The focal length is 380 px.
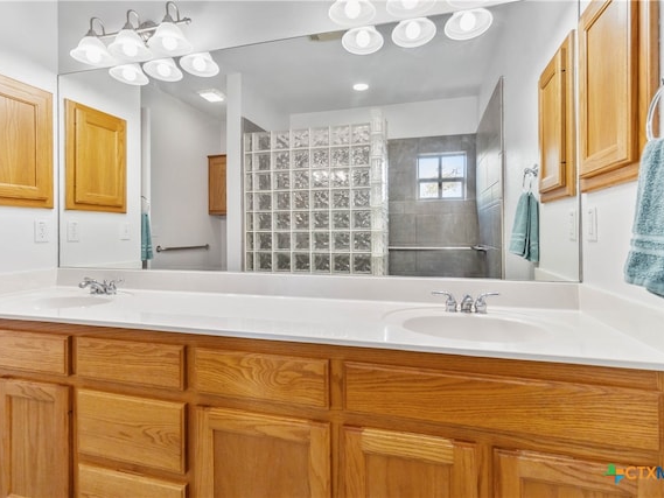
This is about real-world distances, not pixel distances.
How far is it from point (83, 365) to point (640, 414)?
1.56m

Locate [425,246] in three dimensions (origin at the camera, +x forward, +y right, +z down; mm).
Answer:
(1522, 373, -9)

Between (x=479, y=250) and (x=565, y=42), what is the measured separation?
0.79 metres

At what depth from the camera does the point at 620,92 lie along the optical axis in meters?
0.99

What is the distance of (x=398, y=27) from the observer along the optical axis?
1.54 m

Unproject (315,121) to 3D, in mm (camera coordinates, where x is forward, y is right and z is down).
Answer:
(1637, -71, -548)

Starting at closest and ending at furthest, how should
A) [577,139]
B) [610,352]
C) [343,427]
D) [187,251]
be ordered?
[610,352]
[343,427]
[577,139]
[187,251]

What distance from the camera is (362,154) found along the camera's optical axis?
62.6 inches

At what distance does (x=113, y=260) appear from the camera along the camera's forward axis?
2.04 m

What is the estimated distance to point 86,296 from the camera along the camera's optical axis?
5.98 feet

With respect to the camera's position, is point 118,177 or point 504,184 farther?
point 118,177

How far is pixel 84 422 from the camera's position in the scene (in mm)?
1262

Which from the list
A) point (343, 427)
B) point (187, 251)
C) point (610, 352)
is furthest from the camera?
point (187, 251)

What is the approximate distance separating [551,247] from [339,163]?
2.91ft

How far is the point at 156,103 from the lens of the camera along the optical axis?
1.93 m

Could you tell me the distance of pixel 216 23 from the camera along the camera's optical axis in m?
1.81

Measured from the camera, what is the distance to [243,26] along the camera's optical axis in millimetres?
1773

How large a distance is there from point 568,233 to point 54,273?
8.07ft

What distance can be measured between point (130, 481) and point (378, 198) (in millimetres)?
1313

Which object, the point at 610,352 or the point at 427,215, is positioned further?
the point at 427,215

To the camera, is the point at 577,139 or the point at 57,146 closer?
the point at 577,139

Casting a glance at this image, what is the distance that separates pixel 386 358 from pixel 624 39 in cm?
101

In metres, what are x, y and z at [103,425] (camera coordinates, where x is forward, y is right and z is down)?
(1.24, -0.75, 0.57)
